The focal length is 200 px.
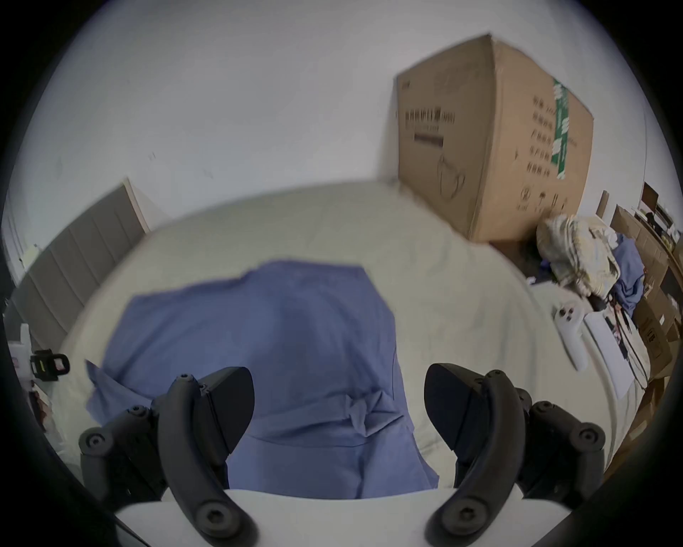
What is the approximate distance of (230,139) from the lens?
732 mm

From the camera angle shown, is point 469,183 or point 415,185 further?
point 415,185

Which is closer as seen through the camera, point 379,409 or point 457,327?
point 379,409

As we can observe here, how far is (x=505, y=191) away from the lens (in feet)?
1.204

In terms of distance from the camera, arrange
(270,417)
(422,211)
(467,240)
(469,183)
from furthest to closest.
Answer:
1. (422,211)
2. (467,240)
3. (469,183)
4. (270,417)

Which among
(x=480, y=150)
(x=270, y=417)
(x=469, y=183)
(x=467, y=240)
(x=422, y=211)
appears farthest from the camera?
(x=422, y=211)

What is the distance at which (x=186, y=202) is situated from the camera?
0.880 m

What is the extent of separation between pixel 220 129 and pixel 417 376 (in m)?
1.164

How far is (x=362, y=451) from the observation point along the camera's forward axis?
0.206 m

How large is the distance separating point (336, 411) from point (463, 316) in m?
0.303

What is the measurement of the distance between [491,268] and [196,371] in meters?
0.746

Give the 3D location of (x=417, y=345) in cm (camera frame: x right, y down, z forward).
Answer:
(13.4, 12.7, 33.2)

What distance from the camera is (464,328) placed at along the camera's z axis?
0.344 metres

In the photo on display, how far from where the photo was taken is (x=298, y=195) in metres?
0.957

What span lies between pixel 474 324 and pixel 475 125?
1.482 feet

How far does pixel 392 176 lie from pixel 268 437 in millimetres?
1103

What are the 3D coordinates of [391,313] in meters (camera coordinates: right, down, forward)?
(0.099, 0.079, 0.394)

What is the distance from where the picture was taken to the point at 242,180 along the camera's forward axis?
0.872 metres

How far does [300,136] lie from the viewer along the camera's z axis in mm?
780

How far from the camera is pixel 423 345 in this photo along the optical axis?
0.331 meters

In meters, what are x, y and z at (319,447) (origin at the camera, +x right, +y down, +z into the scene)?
(-0.030, 0.237, 0.213)

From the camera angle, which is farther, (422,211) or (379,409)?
(422,211)

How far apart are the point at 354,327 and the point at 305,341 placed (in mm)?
94
